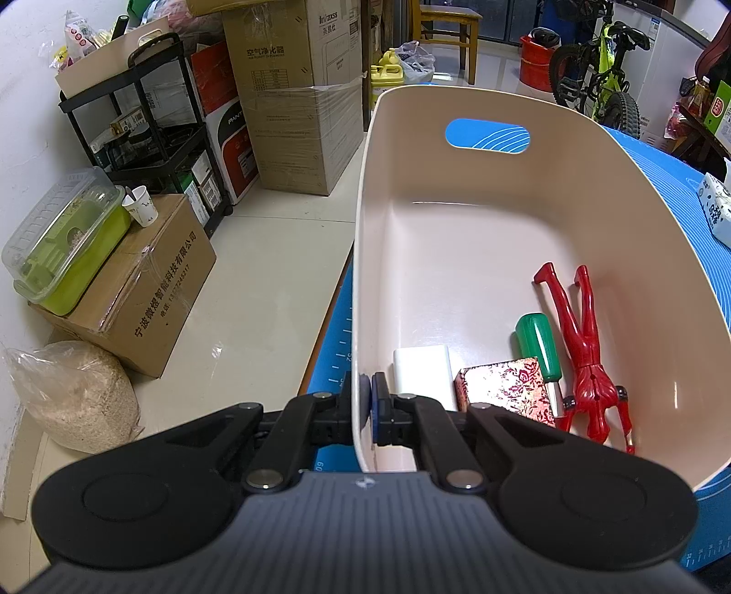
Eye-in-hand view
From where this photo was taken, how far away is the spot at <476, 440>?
I'd estimate 7.7 cm.

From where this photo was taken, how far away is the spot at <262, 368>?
I'd estimate 69.8 cm.

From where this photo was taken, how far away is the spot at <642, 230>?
I'd estimate 17.9 cm.

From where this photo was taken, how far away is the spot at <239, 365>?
I'd estimate 69.9 cm.

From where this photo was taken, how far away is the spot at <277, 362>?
I'd estimate 70.7 cm.

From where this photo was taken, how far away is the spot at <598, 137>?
I'd estimate 21.6 cm.

